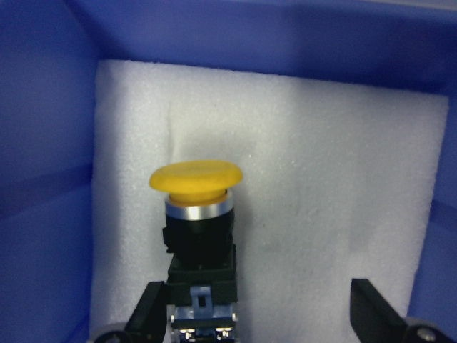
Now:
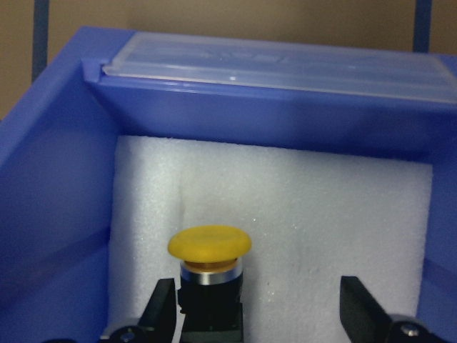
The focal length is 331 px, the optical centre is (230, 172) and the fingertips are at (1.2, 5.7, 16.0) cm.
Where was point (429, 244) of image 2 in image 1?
[439, 185]
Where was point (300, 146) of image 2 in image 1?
[303, 74]
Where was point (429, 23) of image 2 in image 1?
out of view
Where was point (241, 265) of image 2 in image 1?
[232, 200]
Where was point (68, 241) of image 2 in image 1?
[42, 171]
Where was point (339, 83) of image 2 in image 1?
out of view
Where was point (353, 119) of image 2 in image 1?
[366, 37]
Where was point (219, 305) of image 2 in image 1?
[208, 243]
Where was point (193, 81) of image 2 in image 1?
out of view
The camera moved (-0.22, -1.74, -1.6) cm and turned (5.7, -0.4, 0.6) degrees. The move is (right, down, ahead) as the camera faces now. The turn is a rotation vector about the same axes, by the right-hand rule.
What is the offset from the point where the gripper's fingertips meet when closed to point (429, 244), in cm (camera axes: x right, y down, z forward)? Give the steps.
Match in image 1: (439, 185)
Lens distortion: small
With the camera's turn undone = (439, 185) rotated by (-5.7, 0.4, -0.6) degrees = (444, 216)
Parallax in y = 216 - 244 = -28 px
Pixels from centre = 216 - 172 = 44 px
Depth = (focal length · move down - pixels from centre · move ahead) / parallax = (331 · (-1.74) - 44 · (-1.6)) / (-28) = (-575.94 - (-70.4)) / (-28) = -505.54 / (-28) = 18.1 cm
Right of the camera = (x - centre x) · depth / focal length = (429 - 230) · 18.1 / 331 = 10.9 cm
Down from the camera = (y - centre y) · depth / focal length = (244 - 172) · 18.1 / 331 = 3.9 cm
From the fingertips = (right, down, depth) - fingertips = (10.9, 3.9, 18.1) - (1.2, 5.7, 16.0) = (9.7, -1.8, 2.1) cm
Between the fingers? no
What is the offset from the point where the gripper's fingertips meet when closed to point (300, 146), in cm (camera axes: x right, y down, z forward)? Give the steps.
Match in image 1: (303, 74)
Lens distortion: small
With the camera's turn undone = (303, 74) rotated by (-5.7, 0.4, -0.6) degrees = (303, 108)
Parallax in y = 108 - 146 = -38 px
Pixels from centre = 108 - 172 = -64 px
Depth = (focal length · move down - pixels from centre · move ahead) / parallax = (331 · (-1.74) - (-64) · (-1.6)) / (-38) = (-575.94 - 102.4) / (-38) = -678.34 / (-38) = 17.9 cm
Right of the camera = (x - centre x) · depth / focal length = (300 - 230) · 17.9 / 331 = 3.8 cm
Down from the camera = (y - centre y) · depth / focal length = (146 - 172) · 17.9 / 331 = -1.4 cm
From the fingertips = (right, down, depth) - fingertips = (3.8, -1.4, 17.9) - (1.2, 5.7, 16.0) = (2.6, -7.1, 1.9) cm
Between the fingers? no
